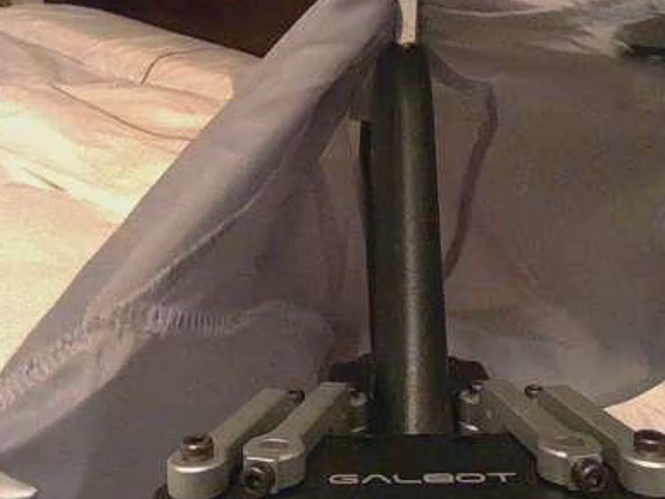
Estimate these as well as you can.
<question>Could you estimate how far point (x=124, y=4) is from the camera?
[1] 315.8 cm
[2] 495.4 cm
[3] 777.3 cm
[4] 201.3 cm</question>
<answer>[4]</answer>
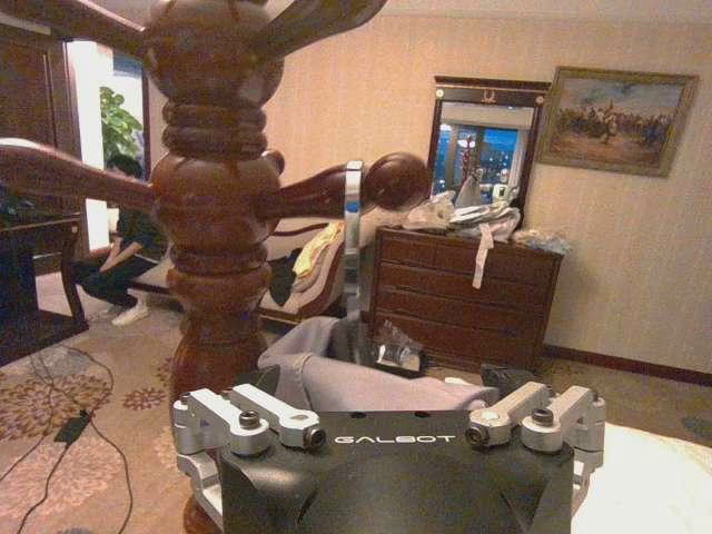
<question>Could you estimate how far point (x=48, y=216) is from the camera?
[1] 137.5 cm
[2] 263.4 cm</question>
<answer>[2]</answer>
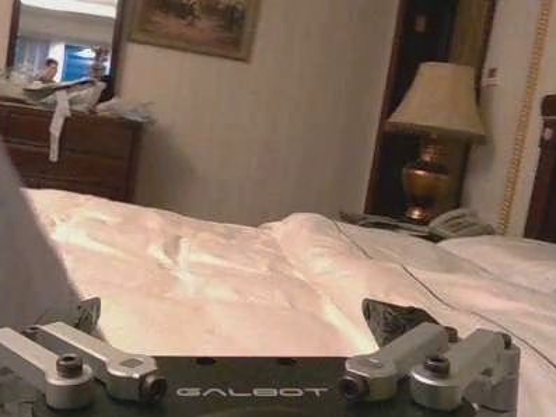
<question>Could you estimate how far point (x=217, y=39) is from the camera?
[1] 92.2 cm
[2] 182.6 cm
[3] 361.7 cm</question>
<answer>[3]</answer>
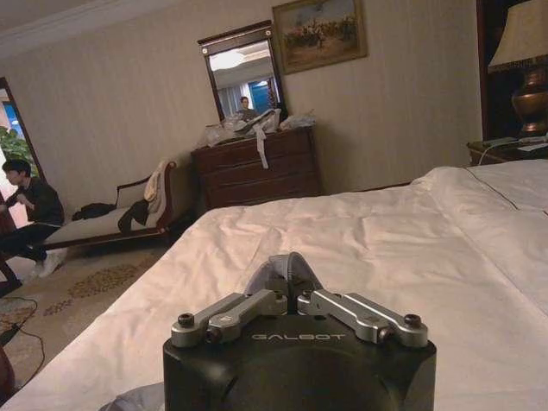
<question>Could you estimate how far point (x=246, y=151) is from the camera?
[1] 1019.4 cm
[2] 568.8 cm
[3] 317.3 cm
[4] 177.0 cm</question>
<answer>[3]</answer>
